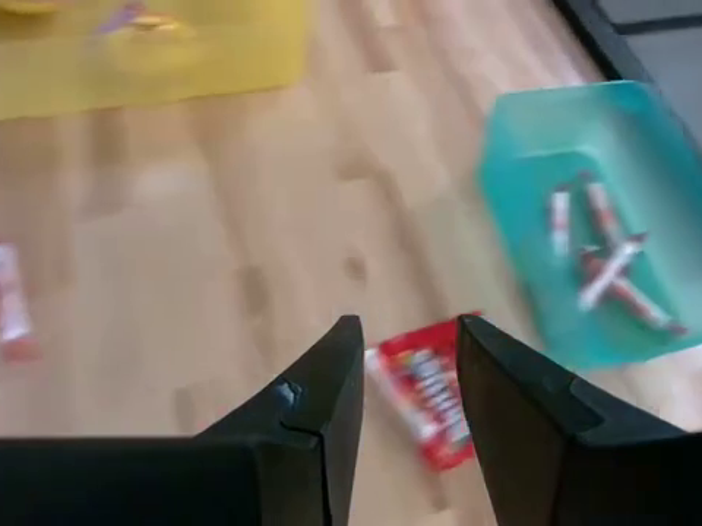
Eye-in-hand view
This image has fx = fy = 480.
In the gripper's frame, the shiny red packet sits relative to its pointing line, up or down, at 11.6 centimeters down.
